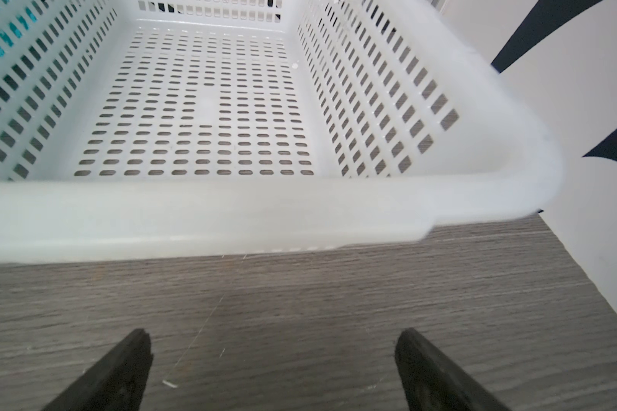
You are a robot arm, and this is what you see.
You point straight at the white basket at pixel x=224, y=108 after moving 5.0 centimetres left and 5.0 centimetres up.
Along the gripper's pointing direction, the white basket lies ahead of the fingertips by 17.2 centimetres.
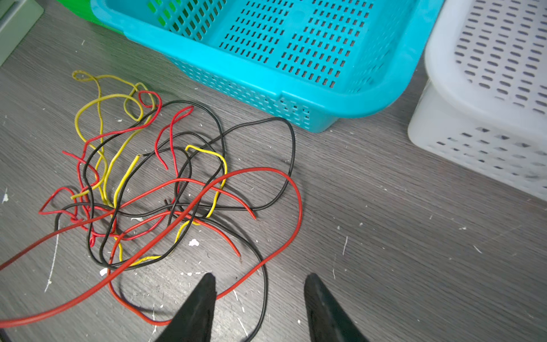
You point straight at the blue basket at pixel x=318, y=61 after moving 6.3 centimetres right and 9.7 centimetres up.
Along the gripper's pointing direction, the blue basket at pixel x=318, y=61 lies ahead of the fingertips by 19.8 centimetres.
